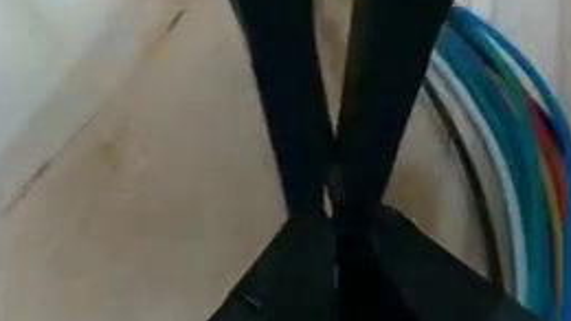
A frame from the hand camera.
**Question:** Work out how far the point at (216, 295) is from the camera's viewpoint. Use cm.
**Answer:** That's 15.0 cm.

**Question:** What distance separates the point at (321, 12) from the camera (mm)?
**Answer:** Estimated at 211 mm.

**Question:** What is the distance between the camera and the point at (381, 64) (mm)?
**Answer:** Roughly 109 mm.

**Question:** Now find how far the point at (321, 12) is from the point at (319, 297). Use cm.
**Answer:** I get 14.9 cm.

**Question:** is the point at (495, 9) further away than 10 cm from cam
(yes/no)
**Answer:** Yes

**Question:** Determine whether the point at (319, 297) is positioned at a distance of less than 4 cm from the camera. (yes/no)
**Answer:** No

